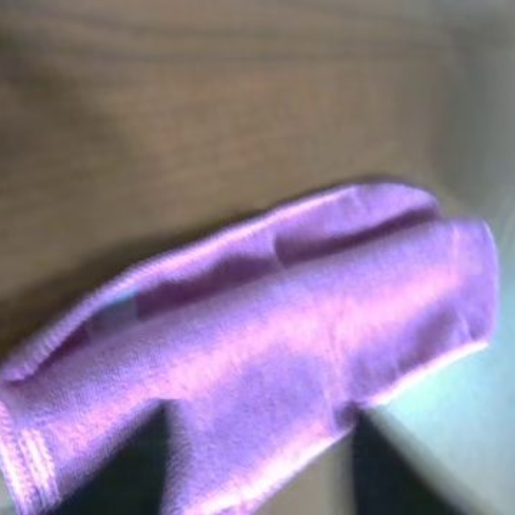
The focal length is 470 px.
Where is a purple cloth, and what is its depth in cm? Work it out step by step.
Location: (271, 326)
Edges: (200, 240), (294, 472)
Size in the image = √((294 - 200)² + (472 - 240)²) = 250 px
Physical size ≈ 10.6 cm
Depth = focal length · physical size / size in the image = 470 · 10.6 / 250 = 19.9 cm
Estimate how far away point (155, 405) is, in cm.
15.2
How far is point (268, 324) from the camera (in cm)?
19.5
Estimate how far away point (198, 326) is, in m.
0.172
